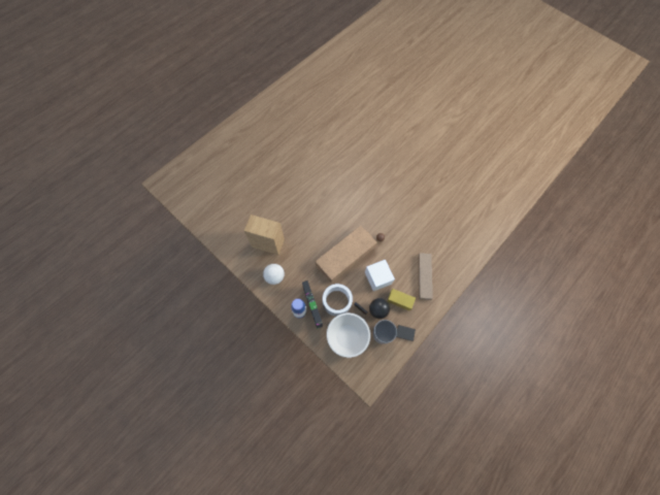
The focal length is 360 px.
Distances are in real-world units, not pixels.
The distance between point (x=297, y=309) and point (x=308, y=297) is 6.6 centimeters.
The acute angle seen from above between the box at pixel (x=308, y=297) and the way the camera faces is 23°.
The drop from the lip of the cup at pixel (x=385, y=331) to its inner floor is 5.1 centimeters.
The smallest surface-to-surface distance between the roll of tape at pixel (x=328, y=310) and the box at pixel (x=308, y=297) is 2.4 centimeters.
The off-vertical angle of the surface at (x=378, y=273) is 90°.
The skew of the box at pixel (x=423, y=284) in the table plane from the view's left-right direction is 86°.
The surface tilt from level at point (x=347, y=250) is 0°.
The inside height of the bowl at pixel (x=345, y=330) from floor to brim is 4.6 centimeters.
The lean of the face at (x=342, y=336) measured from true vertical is 89°.
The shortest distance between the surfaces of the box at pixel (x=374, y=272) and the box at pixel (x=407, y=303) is 2.0 centimeters.
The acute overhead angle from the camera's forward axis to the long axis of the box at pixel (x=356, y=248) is 46°.
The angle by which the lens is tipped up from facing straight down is 21°.
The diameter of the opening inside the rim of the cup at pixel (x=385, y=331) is 6.5 centimeters.
